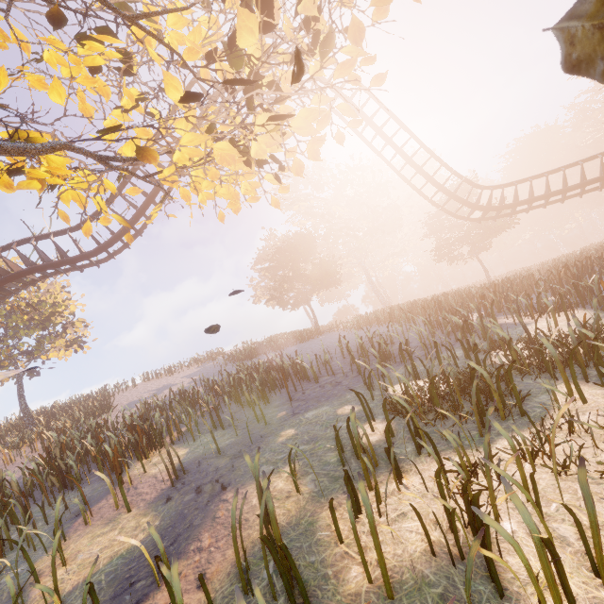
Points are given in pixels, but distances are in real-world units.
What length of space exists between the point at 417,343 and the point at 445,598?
9.72m

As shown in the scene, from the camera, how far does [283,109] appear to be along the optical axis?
6.52 m

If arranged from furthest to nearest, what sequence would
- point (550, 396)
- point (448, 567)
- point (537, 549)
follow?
point (550, 396) > point (448, 567) > point (537, 549)

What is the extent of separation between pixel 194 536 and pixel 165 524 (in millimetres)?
966

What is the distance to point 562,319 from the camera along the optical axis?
8.88 metres

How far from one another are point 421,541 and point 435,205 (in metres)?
20.8

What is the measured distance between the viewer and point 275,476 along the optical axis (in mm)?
5508

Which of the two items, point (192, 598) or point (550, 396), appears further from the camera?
point (550, 396)

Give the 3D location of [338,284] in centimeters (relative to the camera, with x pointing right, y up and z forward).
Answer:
(423, 203, 3519)

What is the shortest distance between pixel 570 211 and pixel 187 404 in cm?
8338

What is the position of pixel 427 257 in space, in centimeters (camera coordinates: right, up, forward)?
(2483, 890, 5997)

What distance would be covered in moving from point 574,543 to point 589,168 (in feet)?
252

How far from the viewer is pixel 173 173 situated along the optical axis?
548cm

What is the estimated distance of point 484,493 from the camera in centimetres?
354

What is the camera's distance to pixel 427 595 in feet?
8.59

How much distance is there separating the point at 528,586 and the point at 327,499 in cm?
247

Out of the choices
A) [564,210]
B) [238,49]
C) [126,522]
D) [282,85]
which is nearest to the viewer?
[238,49]

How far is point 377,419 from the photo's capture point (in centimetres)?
643

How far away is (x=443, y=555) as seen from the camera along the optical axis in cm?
294

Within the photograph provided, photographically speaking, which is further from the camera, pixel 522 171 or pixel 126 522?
pixel 522 171

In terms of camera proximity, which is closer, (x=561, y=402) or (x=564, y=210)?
(x=561, y=402)

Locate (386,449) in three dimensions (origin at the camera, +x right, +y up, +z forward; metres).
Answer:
(1.14, -1.99, 4.06)

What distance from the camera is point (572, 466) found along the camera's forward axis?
3.50m
